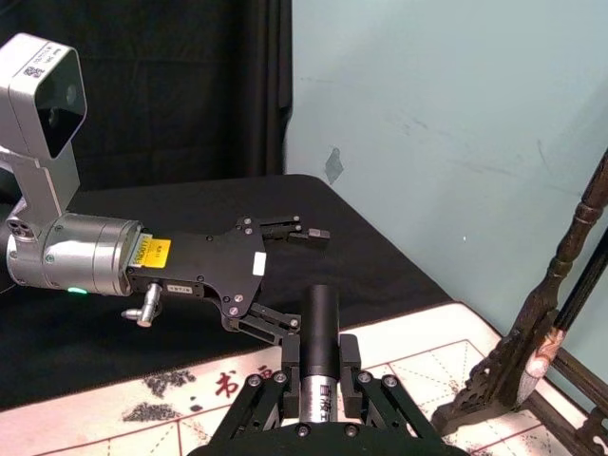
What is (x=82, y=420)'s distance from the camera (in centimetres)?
29.3

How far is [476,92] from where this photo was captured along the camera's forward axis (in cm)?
40.2

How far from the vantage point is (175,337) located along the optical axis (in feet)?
1.223

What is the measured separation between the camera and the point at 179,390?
32.3cm

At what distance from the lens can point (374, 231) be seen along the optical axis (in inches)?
22.77

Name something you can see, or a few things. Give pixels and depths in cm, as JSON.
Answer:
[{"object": "marker", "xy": [320, 332], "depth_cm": 16.2}]

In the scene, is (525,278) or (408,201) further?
(408,201)

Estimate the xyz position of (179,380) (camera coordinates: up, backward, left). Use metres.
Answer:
(-0.136, -0.331, 0.109)

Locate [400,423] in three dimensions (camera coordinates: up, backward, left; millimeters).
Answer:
(-66, -126, -33)

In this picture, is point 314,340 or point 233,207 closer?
point 314,340

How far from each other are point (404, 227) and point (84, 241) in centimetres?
41.3

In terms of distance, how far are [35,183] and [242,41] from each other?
78.5 cm

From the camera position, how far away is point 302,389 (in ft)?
0.498

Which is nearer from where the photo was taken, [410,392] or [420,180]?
[410,392]

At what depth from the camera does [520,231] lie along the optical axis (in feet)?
1.227

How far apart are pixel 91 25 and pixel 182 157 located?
338 millimetres

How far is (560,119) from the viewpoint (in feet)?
1.070

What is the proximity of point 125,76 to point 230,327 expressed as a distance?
784 millimetres
